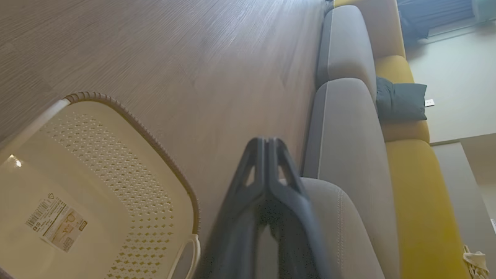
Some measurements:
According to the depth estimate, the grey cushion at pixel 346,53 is 2.0 m from the camera.
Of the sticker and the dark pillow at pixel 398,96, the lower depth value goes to the sticker.
